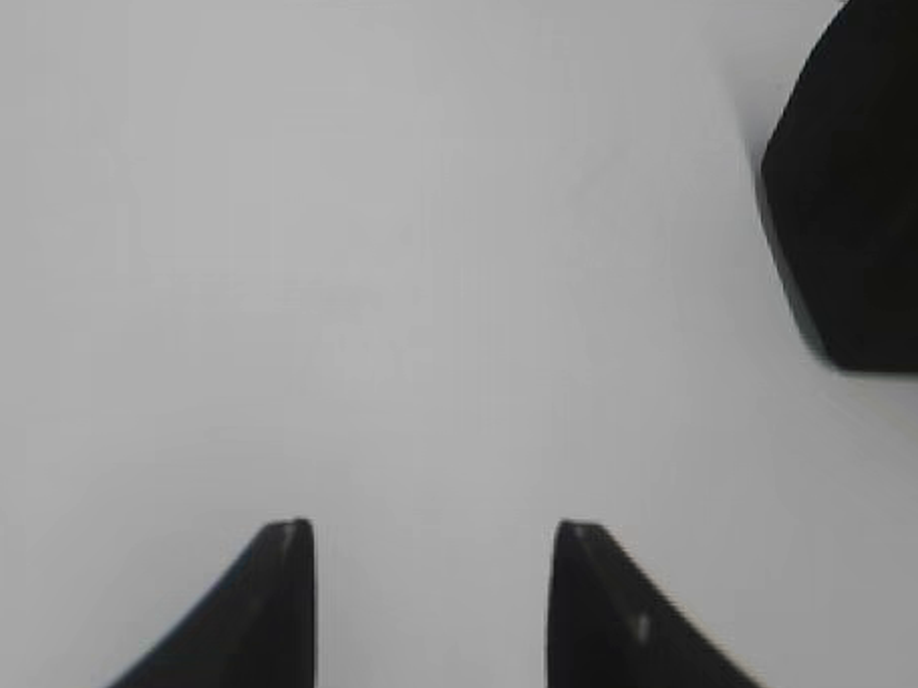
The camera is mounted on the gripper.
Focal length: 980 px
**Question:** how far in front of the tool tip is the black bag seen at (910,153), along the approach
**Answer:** About 0.266 m

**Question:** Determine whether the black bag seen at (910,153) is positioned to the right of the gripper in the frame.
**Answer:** Yes

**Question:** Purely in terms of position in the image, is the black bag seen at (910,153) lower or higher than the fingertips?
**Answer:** Higher

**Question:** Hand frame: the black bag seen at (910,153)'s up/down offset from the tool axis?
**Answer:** Up: 0.007 m

